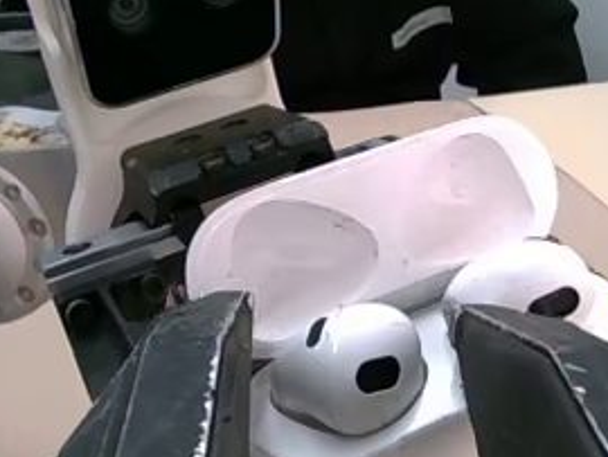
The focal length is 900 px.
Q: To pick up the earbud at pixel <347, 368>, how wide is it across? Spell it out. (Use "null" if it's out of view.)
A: Two centimetres
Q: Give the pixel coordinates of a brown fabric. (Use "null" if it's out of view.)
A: null
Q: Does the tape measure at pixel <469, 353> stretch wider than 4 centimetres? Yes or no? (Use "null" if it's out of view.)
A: null
